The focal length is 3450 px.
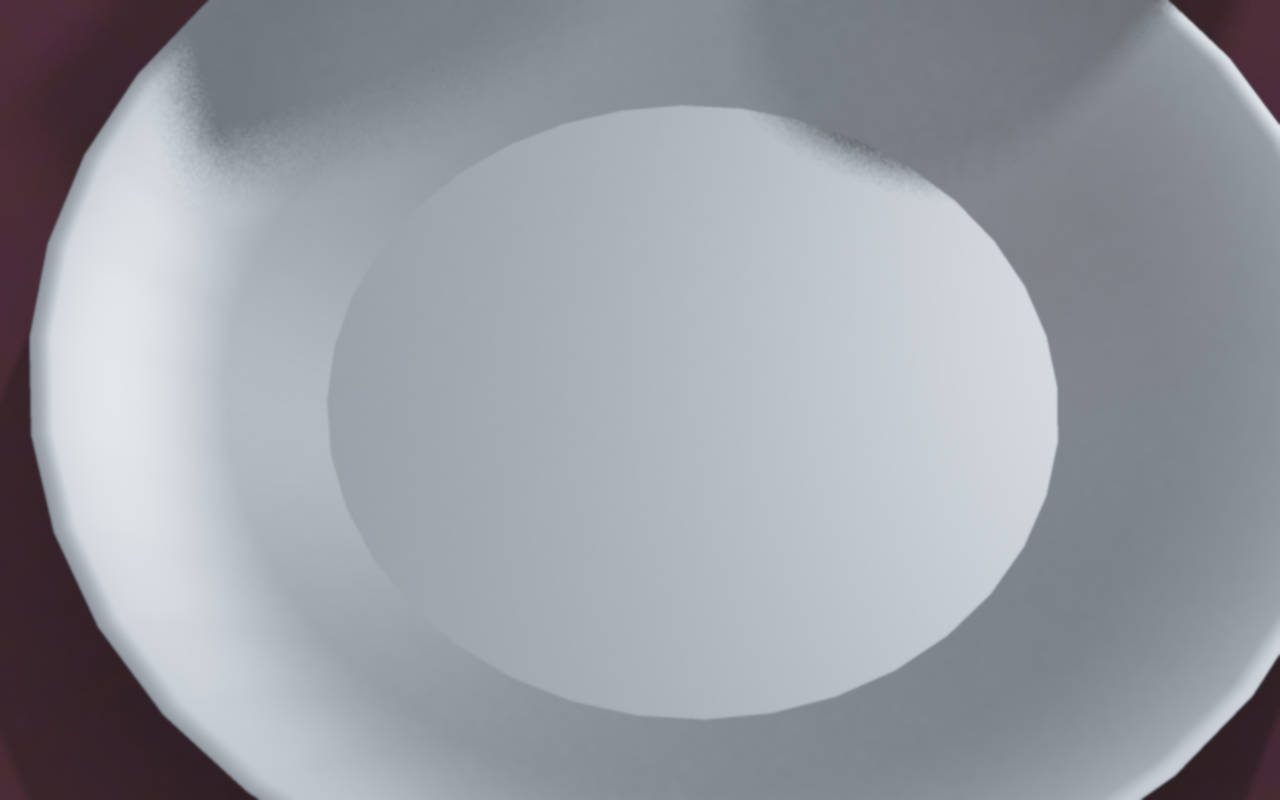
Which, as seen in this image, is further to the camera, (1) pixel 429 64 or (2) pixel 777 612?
(1) pixel 429 64

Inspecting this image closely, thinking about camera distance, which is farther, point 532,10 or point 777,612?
point 532,10

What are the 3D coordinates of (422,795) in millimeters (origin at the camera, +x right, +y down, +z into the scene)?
(-28, 51, 446)

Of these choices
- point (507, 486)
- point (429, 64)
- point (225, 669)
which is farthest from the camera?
point (429, 64)

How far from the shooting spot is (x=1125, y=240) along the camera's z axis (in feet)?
1.65

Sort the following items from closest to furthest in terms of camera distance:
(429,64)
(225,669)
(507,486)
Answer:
(225,669), (507,486), (429,64)

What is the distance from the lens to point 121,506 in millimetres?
467

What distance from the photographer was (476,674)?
468 mm

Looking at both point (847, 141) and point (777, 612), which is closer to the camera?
point (777, 612)

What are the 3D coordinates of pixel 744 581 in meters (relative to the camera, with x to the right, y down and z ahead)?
(0.014, 0.025, 0.477)

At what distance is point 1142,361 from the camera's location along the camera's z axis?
19.36 inches

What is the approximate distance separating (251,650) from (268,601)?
0.01 m

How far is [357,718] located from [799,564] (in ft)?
0.22

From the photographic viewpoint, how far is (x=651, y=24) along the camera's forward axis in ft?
1.72

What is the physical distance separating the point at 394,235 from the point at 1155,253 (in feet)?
0.36

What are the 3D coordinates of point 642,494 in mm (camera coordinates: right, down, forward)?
(0, 13, 485)

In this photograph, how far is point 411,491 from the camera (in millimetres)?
485

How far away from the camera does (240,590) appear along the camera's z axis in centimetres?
46.6

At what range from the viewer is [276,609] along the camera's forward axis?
0.47 meters

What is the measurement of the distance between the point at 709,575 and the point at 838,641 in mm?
20

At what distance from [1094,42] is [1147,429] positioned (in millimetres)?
64

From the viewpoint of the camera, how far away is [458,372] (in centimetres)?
49.6
